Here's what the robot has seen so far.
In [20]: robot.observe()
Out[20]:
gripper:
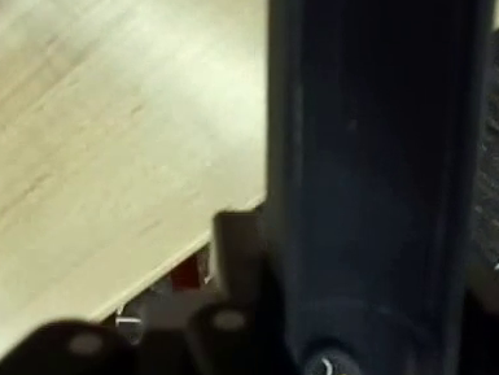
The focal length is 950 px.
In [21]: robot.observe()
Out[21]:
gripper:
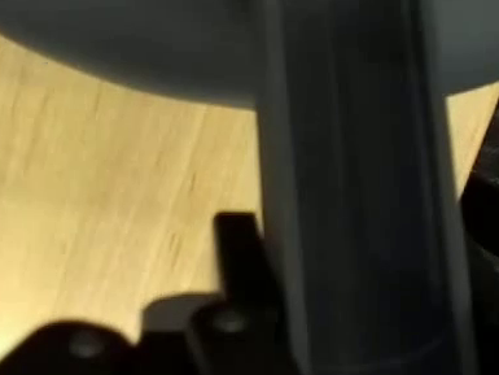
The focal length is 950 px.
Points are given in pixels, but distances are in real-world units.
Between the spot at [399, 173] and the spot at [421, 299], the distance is 20 mm.
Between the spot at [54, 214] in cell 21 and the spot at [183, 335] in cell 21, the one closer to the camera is the spot at [183, 335] in cell 21.
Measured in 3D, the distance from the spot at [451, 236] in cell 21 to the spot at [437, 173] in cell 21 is 10 mm.
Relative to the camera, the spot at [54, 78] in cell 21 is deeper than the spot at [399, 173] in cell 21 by 186 mm.
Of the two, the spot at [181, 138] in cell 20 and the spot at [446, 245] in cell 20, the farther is the spot at [181, 138] in cell 20.
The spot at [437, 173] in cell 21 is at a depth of 142 mm.
